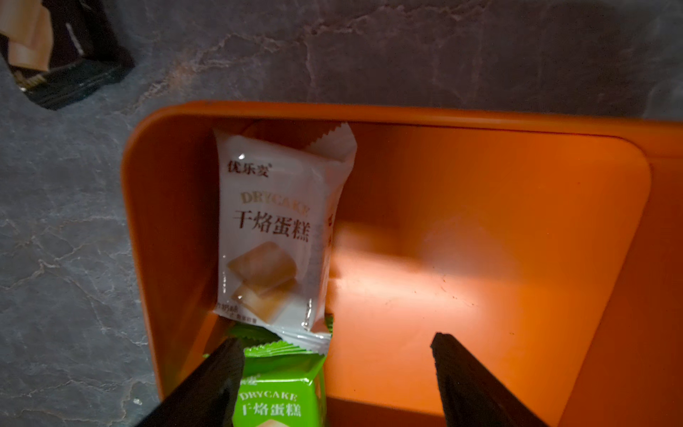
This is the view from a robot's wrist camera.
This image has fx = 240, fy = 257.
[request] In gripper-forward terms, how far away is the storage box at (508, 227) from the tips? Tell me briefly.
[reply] Something like 3.3 centimeters.
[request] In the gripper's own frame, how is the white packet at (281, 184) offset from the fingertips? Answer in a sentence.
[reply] Measured from the fingertips in the gripper's own frame, the white packet at (281, 184) lies 2.1 centimeters to the left, 5.7 centimeters up and 1.9 centimeters forward.
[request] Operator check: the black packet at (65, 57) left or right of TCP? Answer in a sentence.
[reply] Pretty sure it's left.
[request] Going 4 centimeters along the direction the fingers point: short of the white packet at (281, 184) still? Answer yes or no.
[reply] no
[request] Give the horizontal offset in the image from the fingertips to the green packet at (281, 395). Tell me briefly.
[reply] Best guess: 2.7 centimeters to the left.
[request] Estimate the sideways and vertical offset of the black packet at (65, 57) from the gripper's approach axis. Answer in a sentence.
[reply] In the tool frame, pointing the fingers straight at the black packet at (65, 57) calls for a shift of 11.7 centimeters to the left and 9.7 centimeters up.
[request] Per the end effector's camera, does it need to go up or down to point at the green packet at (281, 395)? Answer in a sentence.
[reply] It's down.
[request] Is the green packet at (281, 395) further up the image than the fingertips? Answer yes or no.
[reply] No.
